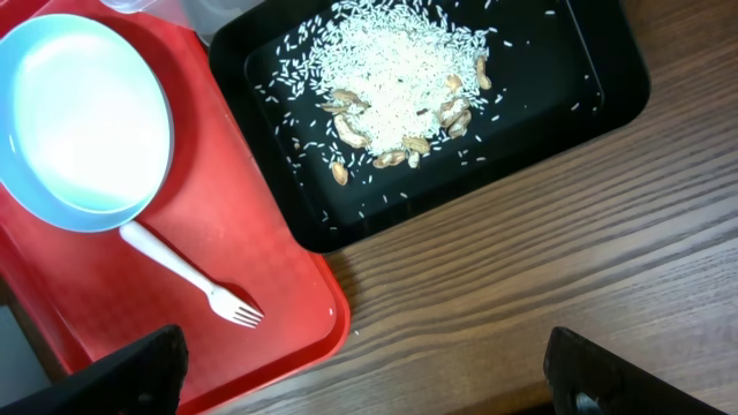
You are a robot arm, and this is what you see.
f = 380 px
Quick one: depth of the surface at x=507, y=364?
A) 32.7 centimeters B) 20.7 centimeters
A
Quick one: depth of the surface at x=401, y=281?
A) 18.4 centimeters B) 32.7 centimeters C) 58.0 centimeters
B
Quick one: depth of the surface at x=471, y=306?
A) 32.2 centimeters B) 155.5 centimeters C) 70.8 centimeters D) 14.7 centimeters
A
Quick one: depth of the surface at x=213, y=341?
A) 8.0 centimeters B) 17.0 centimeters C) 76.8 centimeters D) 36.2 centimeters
D
